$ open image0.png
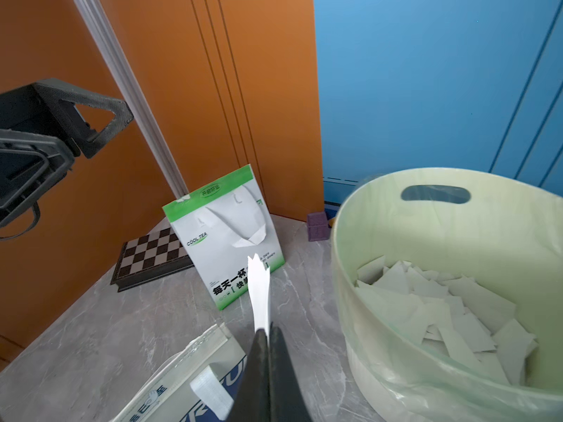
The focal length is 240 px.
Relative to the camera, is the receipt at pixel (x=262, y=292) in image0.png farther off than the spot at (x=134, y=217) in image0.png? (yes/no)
no
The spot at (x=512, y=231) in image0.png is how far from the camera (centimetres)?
roughly 33.4 centimeters
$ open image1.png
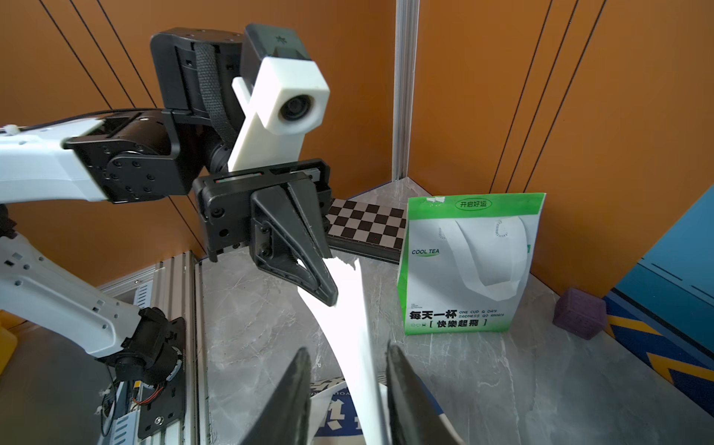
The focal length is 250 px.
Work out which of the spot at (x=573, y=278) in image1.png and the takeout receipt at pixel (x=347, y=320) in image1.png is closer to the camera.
the takeout receipt at pixel (x=347, y=320) in image1.png
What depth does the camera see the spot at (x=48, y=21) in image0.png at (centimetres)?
roughly 54.1 centimeters
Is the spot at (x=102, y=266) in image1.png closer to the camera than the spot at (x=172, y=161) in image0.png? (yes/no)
yes
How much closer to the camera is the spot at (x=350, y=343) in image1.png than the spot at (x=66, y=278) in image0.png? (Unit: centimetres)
54.3 centimeters
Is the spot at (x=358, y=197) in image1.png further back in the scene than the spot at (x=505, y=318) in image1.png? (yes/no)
yes
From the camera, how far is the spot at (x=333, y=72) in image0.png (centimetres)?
roughly 47.0 centimeters
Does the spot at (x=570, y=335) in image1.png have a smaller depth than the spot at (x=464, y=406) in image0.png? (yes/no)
no
